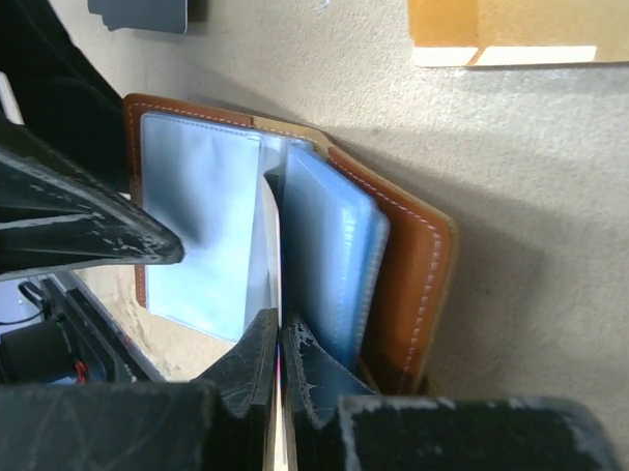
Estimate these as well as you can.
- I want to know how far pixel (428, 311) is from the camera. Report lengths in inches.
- The depth of pixel (428, 311) is 4.6 in.
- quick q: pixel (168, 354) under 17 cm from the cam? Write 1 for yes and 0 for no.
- 0
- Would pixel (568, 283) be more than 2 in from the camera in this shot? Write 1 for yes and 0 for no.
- 1
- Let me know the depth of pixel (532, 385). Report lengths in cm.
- From the viewpoint of this photo, pixel (532, 385) is 12.0 cm away.
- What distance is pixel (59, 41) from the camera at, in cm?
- Pixel (59, 41) lies at roughly 17.0 cm from the camera.
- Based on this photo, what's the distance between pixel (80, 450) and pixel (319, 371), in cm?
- The real-world distance between pixel (80, 450) and pixel (319, 371) is approximately 6.5 cm.
